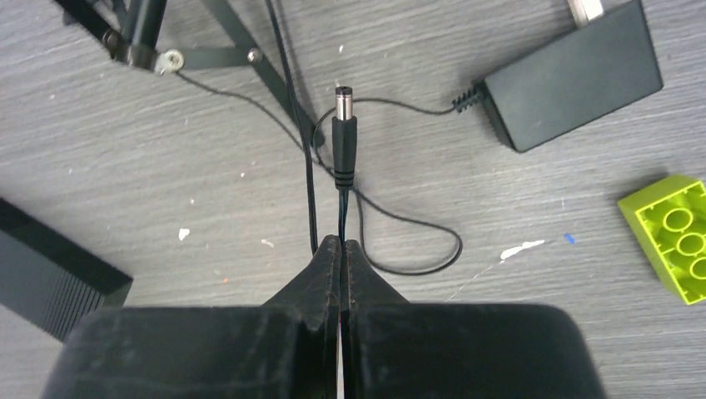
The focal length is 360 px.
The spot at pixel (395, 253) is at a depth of 24.0 cm.
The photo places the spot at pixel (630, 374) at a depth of 23.5 cm.
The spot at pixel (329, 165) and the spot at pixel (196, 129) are 9.3 cm apart.
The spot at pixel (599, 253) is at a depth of 21.8 cm.
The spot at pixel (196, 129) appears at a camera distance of 23.9 cm.
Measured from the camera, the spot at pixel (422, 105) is 21.2 cm away.
